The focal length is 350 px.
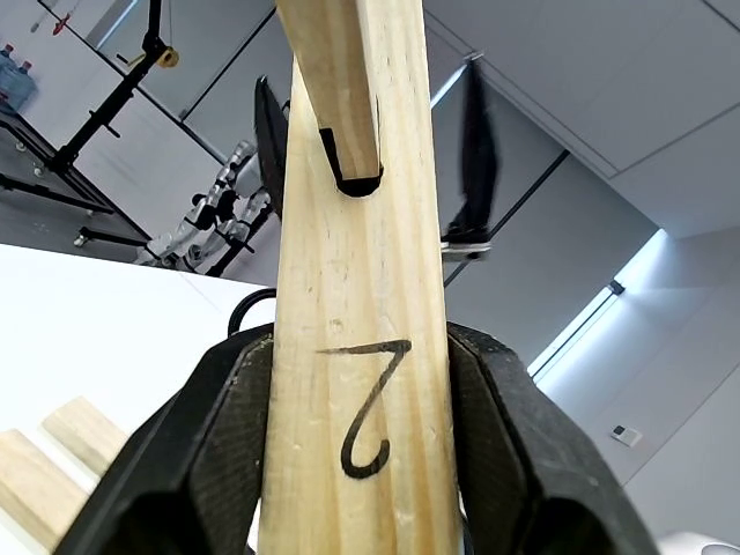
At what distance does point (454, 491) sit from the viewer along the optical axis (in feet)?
0.229

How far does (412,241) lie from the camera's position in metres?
0.082

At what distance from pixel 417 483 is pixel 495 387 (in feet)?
0.081

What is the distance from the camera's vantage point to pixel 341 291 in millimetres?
80

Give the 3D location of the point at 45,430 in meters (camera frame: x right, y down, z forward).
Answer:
(-0.294, 0.116, 0.316)

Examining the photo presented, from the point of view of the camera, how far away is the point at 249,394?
0.065 metres

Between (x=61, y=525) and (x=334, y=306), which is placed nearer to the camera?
(x=334, y=306)

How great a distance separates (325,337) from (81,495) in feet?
1.086

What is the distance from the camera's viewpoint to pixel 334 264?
0.273ft

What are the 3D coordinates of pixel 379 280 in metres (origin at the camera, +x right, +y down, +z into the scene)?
(0.002, -0.005, 0.080)

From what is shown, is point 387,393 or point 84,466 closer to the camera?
point 387,393

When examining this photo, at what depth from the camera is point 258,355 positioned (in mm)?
71

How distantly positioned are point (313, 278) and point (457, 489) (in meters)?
0.055

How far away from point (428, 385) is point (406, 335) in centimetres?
1.1

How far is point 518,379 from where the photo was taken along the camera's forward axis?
6.5cm

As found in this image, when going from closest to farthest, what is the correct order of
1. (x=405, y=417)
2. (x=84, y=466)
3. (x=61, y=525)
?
1. (x=405, y=417)
2. (x=61, y=525)
3. (x=84, y=466)

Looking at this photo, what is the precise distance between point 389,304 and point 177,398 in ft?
0.144

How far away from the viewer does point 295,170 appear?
91 mm

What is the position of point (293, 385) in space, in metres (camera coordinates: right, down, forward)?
(-0.016, 0.017, 0.073)

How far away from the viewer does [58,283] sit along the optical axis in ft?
1.611

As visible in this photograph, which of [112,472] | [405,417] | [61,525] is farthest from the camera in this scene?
[61,525]

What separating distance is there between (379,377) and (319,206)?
4.5 cm

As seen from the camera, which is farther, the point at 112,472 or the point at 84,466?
the point at 84,466
